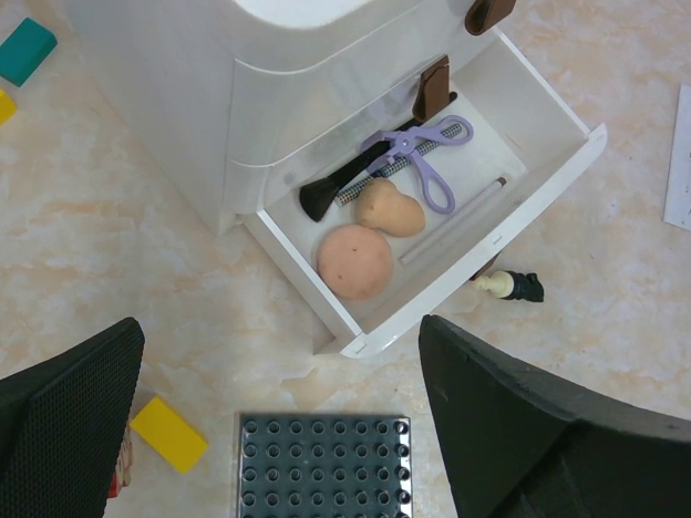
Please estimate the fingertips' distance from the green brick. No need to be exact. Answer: 347 mm
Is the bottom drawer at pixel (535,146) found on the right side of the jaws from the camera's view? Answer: Yes
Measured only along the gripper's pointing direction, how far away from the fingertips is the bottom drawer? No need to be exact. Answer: 249 mm
